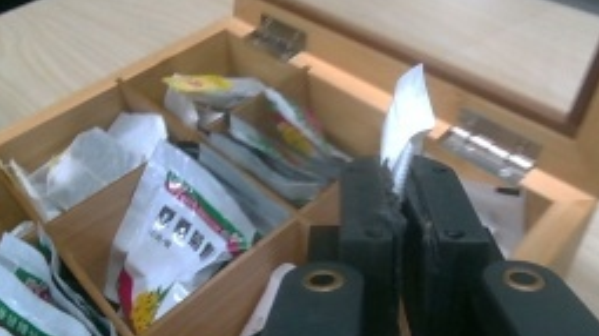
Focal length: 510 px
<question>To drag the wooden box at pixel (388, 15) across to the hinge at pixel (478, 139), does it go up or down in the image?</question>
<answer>down</answer>
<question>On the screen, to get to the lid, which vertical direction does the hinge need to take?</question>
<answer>up</answer>
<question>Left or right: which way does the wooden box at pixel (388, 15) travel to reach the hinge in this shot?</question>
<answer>right</answer>
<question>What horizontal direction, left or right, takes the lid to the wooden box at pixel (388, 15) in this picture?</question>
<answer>left</answer>
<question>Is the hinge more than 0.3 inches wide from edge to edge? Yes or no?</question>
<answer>Yes</answer>
